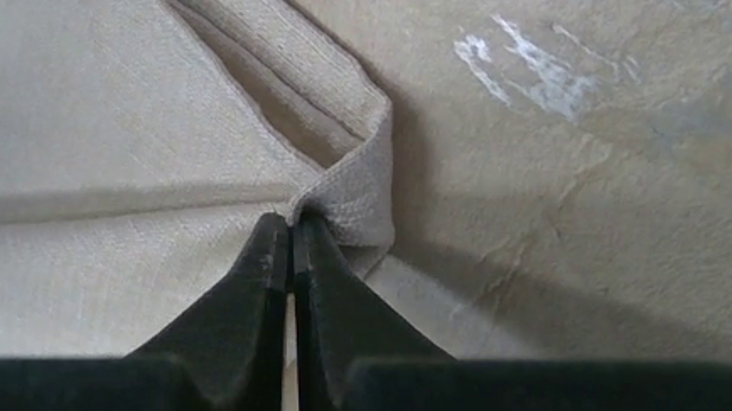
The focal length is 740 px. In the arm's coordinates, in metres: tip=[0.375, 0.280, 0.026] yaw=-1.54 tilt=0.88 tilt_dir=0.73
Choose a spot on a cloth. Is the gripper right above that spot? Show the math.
Cloth: pixel (63, 98)
Going straight down, the gripper lands at: (323, 213)
Error right in the image ~ -0.087 m
Error up in the image ~ 0.017 m
Image right, in the arm's axes = (cos(yaw), sin(yaw)) = (cos(-1.54), sin(-1.54)) = (0.031, -1.000)
Image up, in the arm's axes = (-sin(yaw), cos(yaw)) = (1.000, 0.031)
Move = error right * image right + error up * image up = -0.087 * (0.031, -1.000) + 0.017 * (1.000, 0.031) = (0.014, 0.088) m
Target = tip + move = (0.375, 0.280) + (0.014, 0.088) = (0.389, 0.368) m
Length of the move = sqrt(0.014**2 + 0.088**2) = 0.089 m
Lined up (within 0.02 m)? 0.089 >= 0.02, so no
